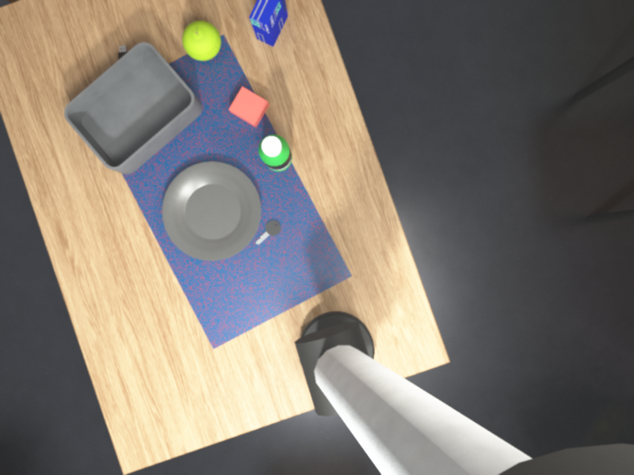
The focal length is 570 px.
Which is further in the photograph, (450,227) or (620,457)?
(450,227)

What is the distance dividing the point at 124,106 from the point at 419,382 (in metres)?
1.21

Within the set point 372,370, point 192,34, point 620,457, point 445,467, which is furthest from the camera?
point 192,34

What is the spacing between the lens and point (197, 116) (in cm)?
99.8

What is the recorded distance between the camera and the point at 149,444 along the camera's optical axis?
39.09 inches

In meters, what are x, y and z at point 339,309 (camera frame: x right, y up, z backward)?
(0.039, -0.126, -0.988)

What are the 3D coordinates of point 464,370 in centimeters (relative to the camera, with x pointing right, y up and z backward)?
(45.4, -40.8, -174.7)

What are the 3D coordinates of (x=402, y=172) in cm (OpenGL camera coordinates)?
(26.4, 20.3, -176.3)

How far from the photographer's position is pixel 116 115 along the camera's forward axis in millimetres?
1001

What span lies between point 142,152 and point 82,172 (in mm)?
135

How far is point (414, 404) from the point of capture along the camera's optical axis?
16.91 inches

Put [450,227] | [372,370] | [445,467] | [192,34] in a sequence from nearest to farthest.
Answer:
1. [445,467]
2. [372,370]
3. [192,34]
4. [450,227]

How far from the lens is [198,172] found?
38.79 inches

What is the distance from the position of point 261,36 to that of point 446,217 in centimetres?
97.0

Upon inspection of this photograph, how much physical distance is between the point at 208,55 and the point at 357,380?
0.64 metres

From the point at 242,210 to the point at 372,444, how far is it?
23.97 inches

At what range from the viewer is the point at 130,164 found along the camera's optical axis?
0.96 m

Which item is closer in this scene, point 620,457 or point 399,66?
point 620,457

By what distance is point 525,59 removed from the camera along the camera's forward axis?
69.25 inches

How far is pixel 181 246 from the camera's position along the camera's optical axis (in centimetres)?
98.1

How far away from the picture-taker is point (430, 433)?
1.197ft

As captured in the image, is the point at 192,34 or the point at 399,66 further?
the point at 399,66

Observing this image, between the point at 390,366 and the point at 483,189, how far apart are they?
0.94m
